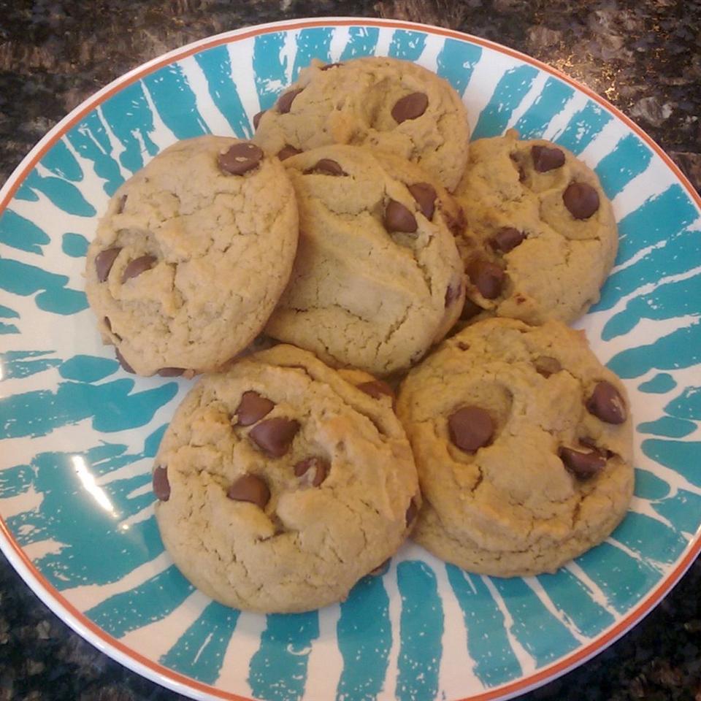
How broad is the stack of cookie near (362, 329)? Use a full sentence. Measured across, the stack of cookie near (362, 329) comes to 153mm.
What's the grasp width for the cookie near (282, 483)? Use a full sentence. The cookie near (282, 483) has a width of 70mm.
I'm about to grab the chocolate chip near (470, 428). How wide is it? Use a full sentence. The span of the chocolate chip near (470, 428) from edge to edge is 13mm.
